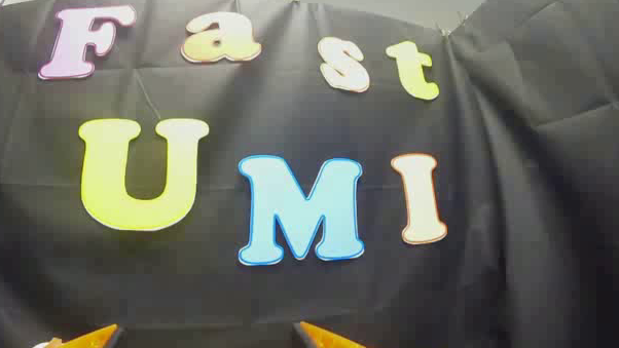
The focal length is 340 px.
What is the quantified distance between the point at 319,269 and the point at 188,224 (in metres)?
0.345

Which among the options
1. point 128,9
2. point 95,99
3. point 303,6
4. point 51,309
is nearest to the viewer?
point 51,309

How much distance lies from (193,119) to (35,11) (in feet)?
2.573

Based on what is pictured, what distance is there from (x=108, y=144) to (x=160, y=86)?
233 millimetres

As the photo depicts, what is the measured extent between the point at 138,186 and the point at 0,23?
0.909m

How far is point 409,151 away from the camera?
103.2cm

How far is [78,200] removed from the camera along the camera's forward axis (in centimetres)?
64.5

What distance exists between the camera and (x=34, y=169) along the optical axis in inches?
24.41

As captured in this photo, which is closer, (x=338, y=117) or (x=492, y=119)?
(x=338, y=117)

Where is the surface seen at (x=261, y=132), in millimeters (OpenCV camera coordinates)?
(-120, -122, 861)

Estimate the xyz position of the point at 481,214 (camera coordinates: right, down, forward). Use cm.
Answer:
(61.8, 14.1, 107.0)

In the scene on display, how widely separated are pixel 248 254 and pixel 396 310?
0.474m

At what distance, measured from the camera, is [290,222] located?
813 mm

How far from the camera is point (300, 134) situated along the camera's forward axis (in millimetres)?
901

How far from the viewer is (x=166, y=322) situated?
0.640m

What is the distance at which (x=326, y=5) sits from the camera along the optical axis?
113.3cm

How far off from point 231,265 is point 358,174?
43.8 centimetres

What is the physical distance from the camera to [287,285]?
0.769m

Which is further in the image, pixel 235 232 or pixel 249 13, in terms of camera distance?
pixel 249 13

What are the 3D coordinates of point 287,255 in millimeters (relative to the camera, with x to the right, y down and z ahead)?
(-47, 222, 791)

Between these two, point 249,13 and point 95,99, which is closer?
point 95,99

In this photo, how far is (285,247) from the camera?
0.795 metres

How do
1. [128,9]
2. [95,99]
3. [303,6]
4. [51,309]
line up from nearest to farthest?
[51,309]
[95,99]
[128,9]
[303,6]
